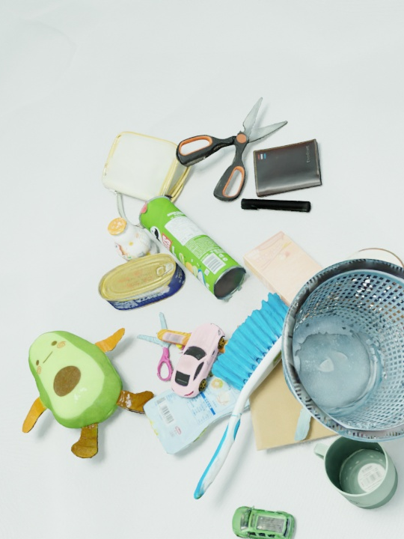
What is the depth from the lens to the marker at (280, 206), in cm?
122.3
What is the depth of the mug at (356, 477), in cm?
91.8
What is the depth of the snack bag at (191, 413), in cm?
107.0
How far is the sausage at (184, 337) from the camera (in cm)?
111.0
